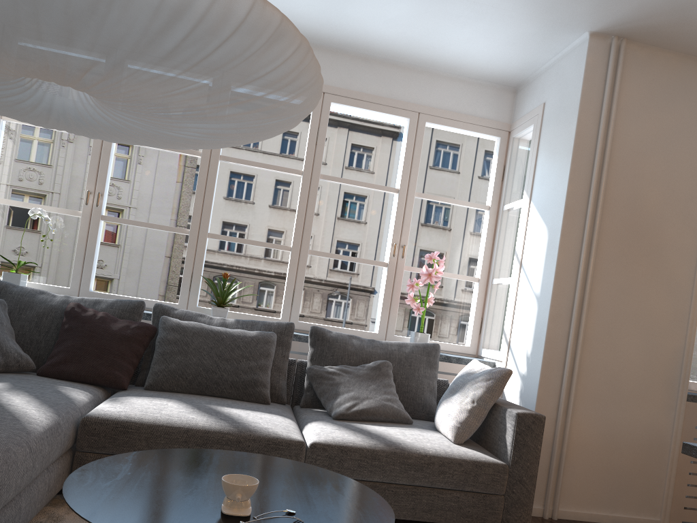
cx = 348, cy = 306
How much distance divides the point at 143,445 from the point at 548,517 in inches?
90.4

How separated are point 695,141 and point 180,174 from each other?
58383mm

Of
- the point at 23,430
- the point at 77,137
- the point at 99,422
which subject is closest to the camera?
the point at 23,430

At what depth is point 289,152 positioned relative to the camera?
58.4 metres

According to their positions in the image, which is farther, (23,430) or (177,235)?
(177,235)

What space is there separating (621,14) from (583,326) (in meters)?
1.70

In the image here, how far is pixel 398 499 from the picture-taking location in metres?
2.71

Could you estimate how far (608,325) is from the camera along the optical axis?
11.5 feet

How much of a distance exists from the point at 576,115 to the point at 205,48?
274 centimetres

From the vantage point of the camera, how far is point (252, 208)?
58.7m

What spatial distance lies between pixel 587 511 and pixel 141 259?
5850 cm

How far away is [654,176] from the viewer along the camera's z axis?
3542 millimetres

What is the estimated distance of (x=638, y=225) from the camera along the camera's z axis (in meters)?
3.53

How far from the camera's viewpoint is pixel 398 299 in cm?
427

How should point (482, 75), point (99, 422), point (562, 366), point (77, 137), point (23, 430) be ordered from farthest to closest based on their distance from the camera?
1. point (77, 137)
2. point (482, 75)
3. point (562, 366)
4. point (99, 422)
5. point (23, 430)

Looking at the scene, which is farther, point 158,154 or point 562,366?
point 158,154

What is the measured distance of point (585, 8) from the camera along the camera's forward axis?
127 inches

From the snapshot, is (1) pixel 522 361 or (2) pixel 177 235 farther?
(2) pixel 177 235

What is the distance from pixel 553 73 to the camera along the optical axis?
12.6ft

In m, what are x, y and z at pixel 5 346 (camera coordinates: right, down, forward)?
(-1.71, 0.20, 2.99)

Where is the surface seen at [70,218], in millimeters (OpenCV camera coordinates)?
(-26464, -8357, 57288)

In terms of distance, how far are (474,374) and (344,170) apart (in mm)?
56365

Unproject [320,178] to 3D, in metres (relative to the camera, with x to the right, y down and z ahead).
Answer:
(-0.20, -0.89, 4.17)
